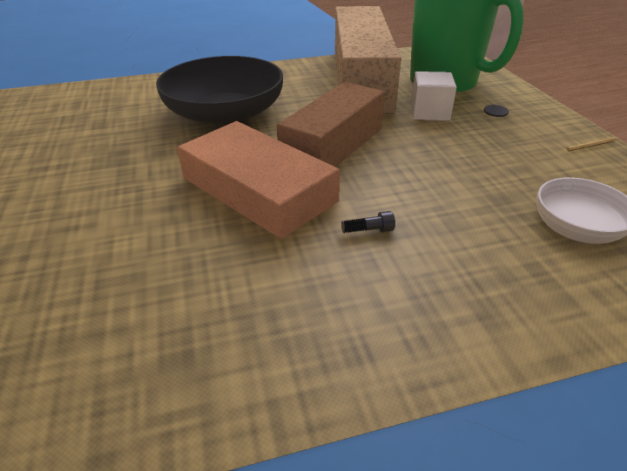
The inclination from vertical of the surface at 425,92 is 0°.
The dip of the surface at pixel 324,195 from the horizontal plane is 90°.
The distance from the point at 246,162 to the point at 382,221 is 3.8 inches.
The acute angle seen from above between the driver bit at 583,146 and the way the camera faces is 71°.
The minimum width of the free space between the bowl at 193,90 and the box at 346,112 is 1.7 inches.
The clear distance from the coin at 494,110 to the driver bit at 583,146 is 2.6 inches.
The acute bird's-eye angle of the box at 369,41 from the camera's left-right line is 90°.
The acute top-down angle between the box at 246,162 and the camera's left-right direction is 43°.
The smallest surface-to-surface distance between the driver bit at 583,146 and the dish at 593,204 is 2.4 inches.
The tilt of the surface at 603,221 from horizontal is 0°.
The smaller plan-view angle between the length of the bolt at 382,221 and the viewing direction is 80°.
